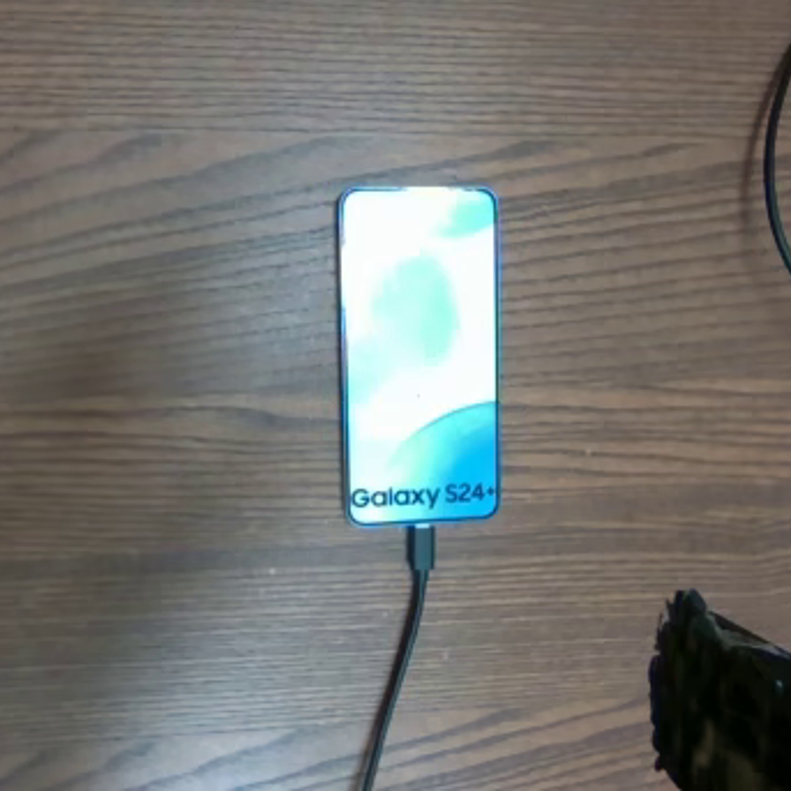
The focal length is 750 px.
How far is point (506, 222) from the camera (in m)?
0.362
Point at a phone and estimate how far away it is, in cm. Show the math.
Location: (418, 234)
Opposite edges: (419, 187), (419, 522)
Size in the image = 522 − 187 = 335 px
Actual size ≈ 15.6 cm
Depth = focal length × actual size / size in the image = 750 × 15.6 / 335 = 34.9 cm
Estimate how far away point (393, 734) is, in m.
0.371
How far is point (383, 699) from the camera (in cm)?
36.8
